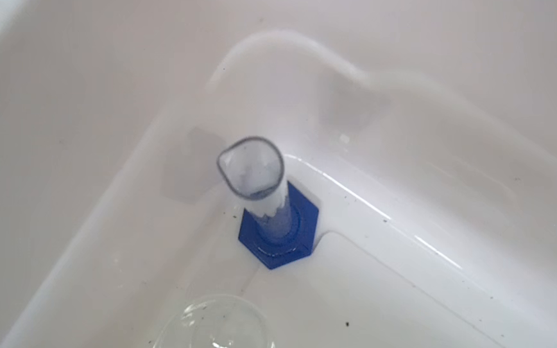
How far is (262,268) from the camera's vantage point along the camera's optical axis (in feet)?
0.74

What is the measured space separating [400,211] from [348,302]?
52 millimetres

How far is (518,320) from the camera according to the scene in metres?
0.22

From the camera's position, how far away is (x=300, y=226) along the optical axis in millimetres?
223

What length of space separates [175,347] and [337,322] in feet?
0.27

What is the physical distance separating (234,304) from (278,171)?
13.6 cm

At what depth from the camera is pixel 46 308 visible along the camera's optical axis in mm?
119

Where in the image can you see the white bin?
(57, 140)

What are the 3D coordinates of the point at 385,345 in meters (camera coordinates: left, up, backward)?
(-0.056, -0.084, -0.219)

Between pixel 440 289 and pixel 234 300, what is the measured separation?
4.29 inches

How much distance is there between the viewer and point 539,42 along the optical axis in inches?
3.35

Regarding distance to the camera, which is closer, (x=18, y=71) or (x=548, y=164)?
(x=18, y=71)

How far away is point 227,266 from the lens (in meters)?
0.23

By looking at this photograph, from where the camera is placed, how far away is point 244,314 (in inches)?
8.77

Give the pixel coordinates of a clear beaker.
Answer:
(225, 346)

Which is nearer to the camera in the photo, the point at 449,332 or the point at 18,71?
the point at 18,71

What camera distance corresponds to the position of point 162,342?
22.1cm

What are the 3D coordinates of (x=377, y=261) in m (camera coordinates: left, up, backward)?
(-0.053, -0.044, -0.225)

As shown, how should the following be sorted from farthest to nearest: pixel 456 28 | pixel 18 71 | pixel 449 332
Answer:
1. pixel 449 332
2. pixel 456 28
3. pixel 18 71
